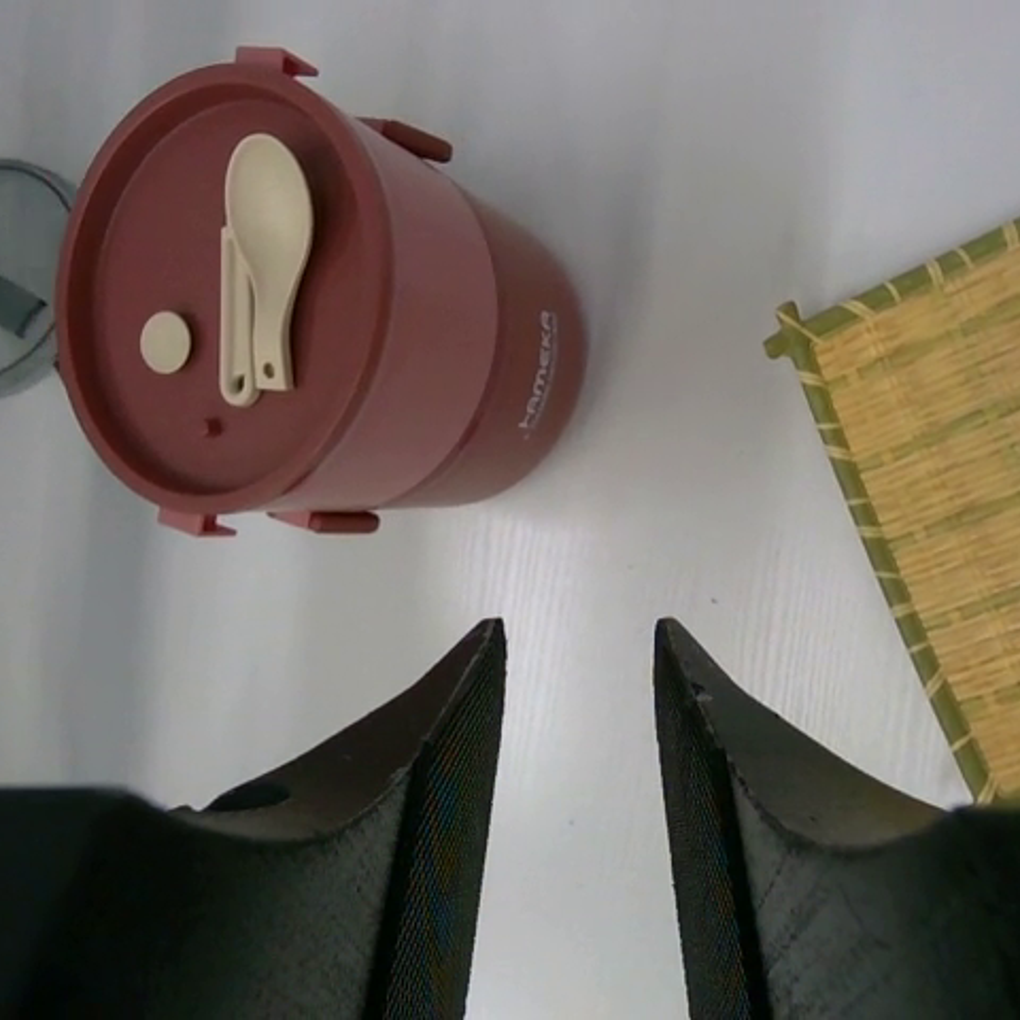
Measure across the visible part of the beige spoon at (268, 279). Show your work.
Physical size ≈ 7.5 cm
Opposite edges: (268, 137), (268, 389)
Size in the image = 389 − 137 = 252 px
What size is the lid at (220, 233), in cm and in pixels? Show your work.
Physical size ≈ 14.3 cm
Opposite edges: (212, 67), (236, 510)
Size in the image = √((236 − 212)² + (510 − 67)²) = 444 px
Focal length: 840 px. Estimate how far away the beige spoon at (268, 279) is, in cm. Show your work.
Depth = focal length × physical size ÷ size in the image = 840 × 7.5 ÷ 252 = 25.0 cm
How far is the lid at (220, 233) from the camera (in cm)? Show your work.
Depth = focal length × physical size ÷ size in the image = 840 × 14.3 ÷ 444 = 27.1 cm
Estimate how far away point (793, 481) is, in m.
0.36
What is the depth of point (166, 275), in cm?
28.6
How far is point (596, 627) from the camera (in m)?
0.40
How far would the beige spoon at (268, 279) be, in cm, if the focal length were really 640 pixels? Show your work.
Depth = focal length × physical size ÷ size in the image = 640 × 7.5 ÷ 252 = 19.0 cm
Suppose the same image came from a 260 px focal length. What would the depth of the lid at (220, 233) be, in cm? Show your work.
Depth = focal length × physical size ÷ size in the image = 260 × 14.3 ÷ 444 = 8.4 cm
